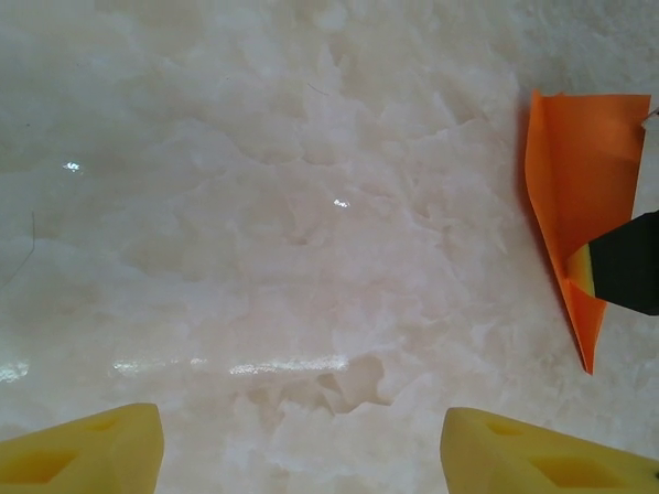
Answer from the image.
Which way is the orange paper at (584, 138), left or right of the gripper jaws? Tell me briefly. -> The answer is right.
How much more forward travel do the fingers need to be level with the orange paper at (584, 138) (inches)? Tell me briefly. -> 9.0 in ahead.
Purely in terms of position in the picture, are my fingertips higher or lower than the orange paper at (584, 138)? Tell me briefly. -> In the picture, the fingertips appear lower than the orange paper at (584, 138).
